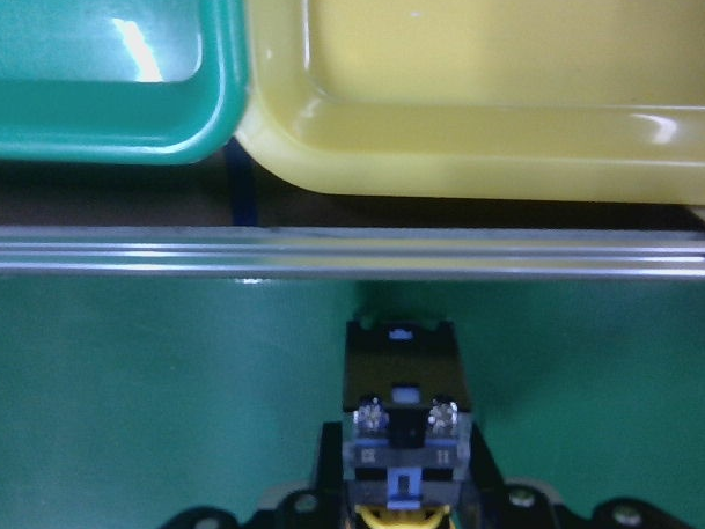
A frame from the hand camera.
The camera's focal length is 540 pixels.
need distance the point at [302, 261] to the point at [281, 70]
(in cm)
6.3 centimeters

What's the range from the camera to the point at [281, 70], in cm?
16.8 centimeters

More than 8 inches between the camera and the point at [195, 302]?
No

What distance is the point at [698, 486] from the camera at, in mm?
173 millimeters

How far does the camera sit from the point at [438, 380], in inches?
5.2 inches

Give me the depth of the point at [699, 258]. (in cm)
14.5 centimeters

